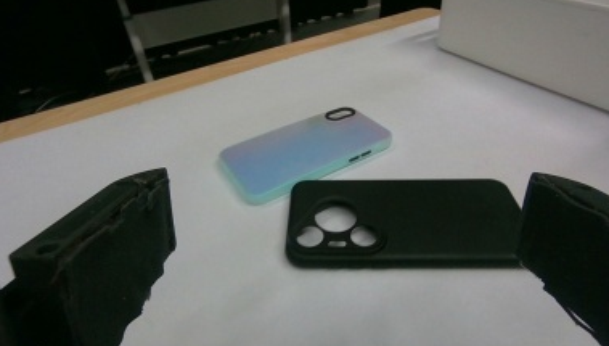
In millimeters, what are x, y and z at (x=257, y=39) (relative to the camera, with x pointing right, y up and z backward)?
(-296, 849, -2219)

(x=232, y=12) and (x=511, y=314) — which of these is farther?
(x=232, y=12)

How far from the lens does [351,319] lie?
0.197 m

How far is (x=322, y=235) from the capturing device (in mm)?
234

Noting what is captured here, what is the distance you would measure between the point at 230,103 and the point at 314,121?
0.362 feet

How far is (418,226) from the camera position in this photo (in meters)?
0.233

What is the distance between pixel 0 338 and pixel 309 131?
289 mm

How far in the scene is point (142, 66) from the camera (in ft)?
5.284

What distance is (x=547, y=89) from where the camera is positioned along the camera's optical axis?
0.384 m

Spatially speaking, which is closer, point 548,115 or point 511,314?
point 511,314

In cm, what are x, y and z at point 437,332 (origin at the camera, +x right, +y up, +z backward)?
(7.3, -8.7, -18.9)

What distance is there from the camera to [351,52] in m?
0.495

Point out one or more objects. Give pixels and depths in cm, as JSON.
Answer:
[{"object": "black case", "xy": [405, 222], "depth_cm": 23.5}, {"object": "pastel case", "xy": [306, 153], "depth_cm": 30.1}]

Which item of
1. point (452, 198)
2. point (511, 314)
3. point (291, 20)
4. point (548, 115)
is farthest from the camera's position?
point (291, 20)

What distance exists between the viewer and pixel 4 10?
1.354m

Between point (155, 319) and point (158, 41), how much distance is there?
1.667 meters

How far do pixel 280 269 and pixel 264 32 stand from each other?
2212 mm

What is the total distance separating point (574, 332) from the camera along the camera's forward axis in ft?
0.607
